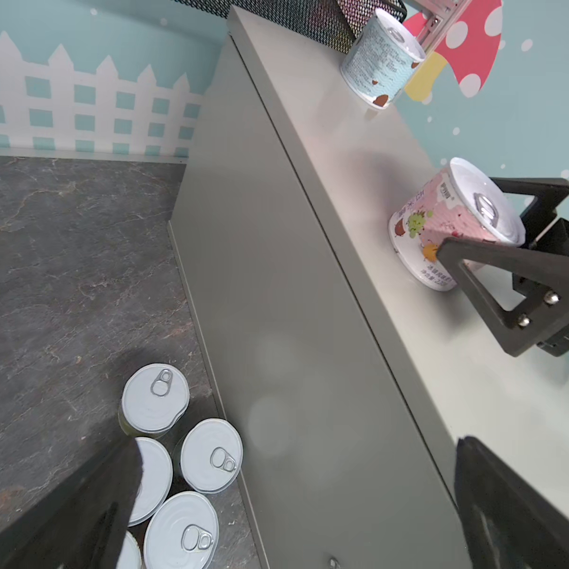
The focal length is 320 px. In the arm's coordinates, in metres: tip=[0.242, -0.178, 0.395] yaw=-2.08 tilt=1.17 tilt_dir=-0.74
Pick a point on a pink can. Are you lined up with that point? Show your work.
Pink can: pixel (453, 222)
Where the gripper would land if lowered vertically: (131, 513)
Error right in the image ≈ 0.117 m
Error up in the image ≈ 0.135 m
Image right, in the arm's axes = (cos(yaw), sin(yaw)) = (cos(-2.08), sin(-2.08)) = (-0.487, -0.873)
Image up, in the arm's axes = (-sin(yaw), cos(yaw)) = (0.873, -0.487)
Move = error right × image right + error up × image up = 0.117 × (-0.487, -0.873) + 0.135 × (0.873, -0.487) = (0.061, -0.168) m
New position = tip + move = (0.242, -0.178) + (0.061, -0.168) = (0.303, -0.346) m
Distance to move = √(0.061² + (-0.168)²) = 0.179 m
Lined up (within 0.02 m)? 0.179 ≥ 0.02, so no
